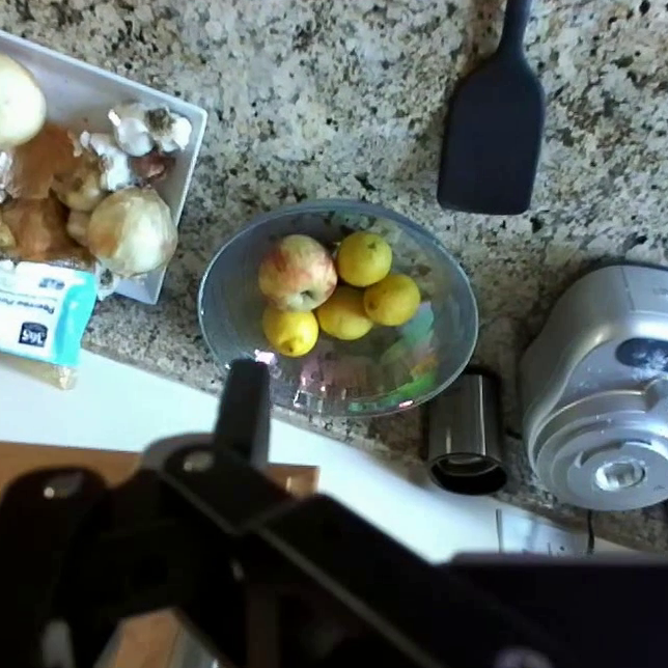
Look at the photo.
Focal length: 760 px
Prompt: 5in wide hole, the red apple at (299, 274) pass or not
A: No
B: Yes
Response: B

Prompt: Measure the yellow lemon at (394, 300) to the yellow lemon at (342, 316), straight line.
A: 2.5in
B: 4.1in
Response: A

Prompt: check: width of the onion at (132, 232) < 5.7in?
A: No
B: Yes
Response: B

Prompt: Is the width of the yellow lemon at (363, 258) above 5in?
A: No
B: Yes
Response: A

